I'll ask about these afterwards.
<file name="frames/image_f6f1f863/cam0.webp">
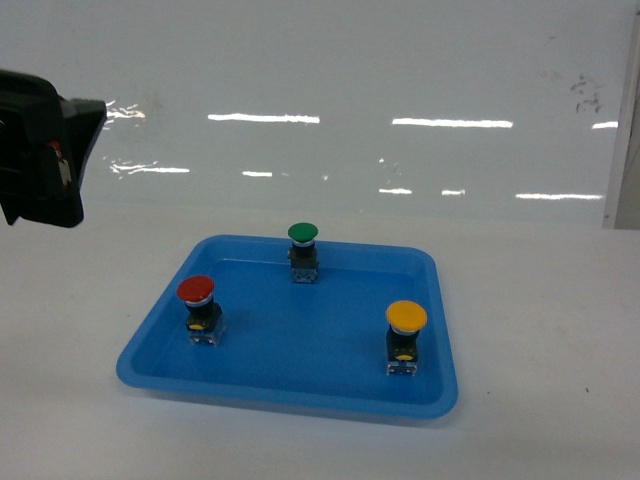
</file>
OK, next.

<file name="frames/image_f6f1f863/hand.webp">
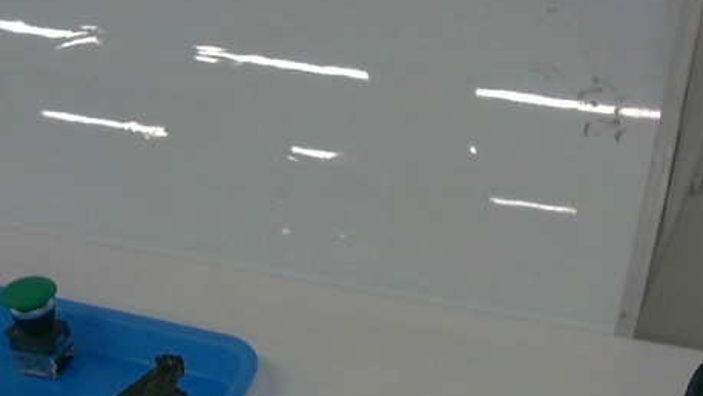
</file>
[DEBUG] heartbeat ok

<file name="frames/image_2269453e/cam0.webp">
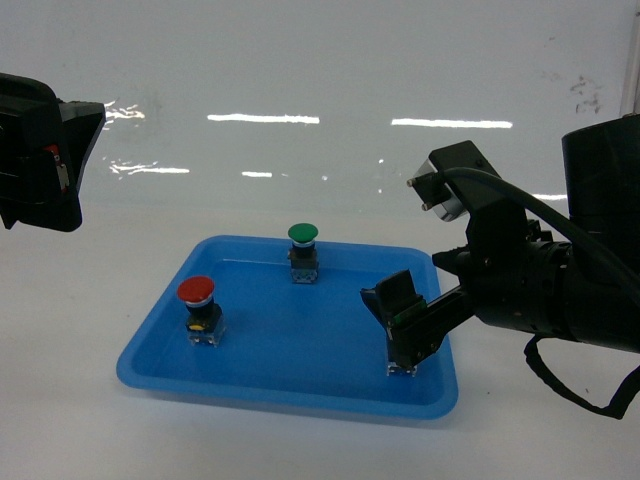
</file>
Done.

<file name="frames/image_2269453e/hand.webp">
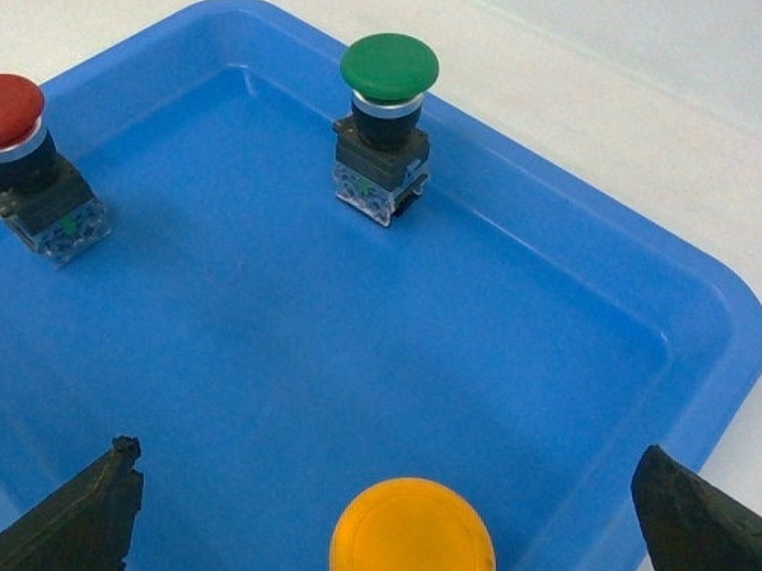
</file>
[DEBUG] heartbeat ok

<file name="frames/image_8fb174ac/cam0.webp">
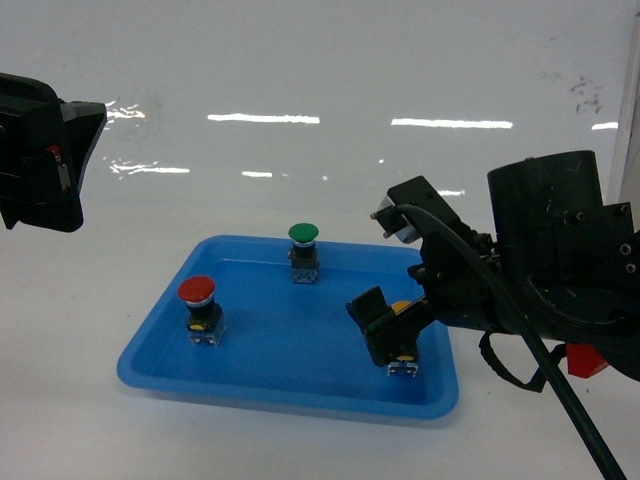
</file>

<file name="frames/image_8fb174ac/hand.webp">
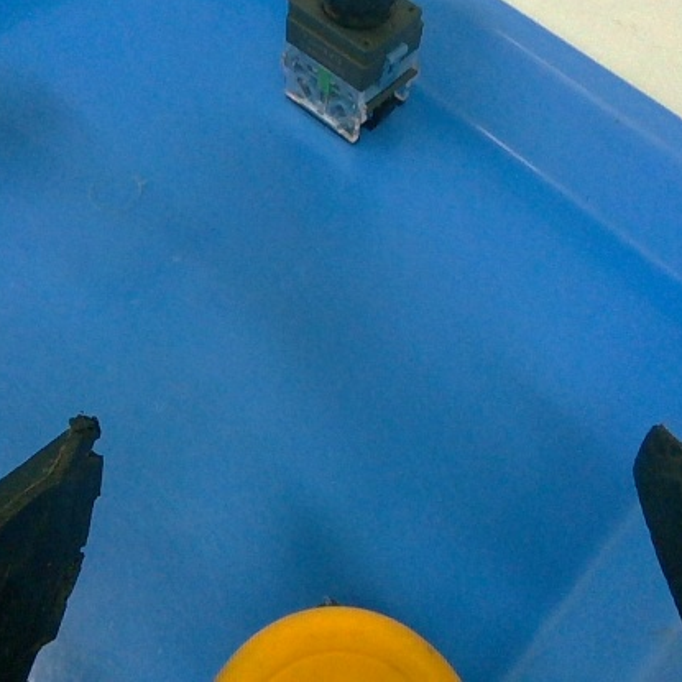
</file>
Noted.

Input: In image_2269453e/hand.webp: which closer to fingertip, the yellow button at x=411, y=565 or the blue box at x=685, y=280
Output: the yellow button
